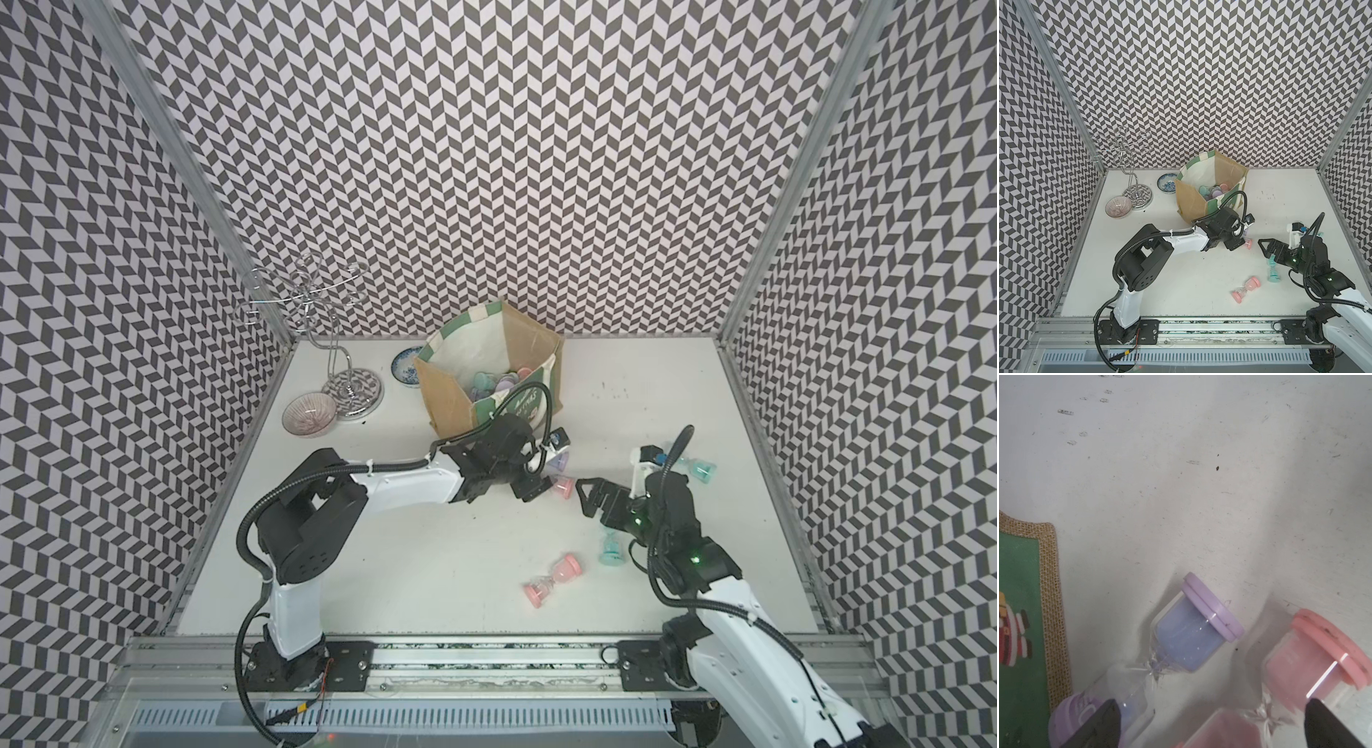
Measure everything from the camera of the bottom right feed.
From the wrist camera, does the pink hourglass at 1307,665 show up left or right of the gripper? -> right
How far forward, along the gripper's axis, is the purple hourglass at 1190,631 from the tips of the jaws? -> 3.6 cm
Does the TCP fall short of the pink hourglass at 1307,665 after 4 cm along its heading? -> no
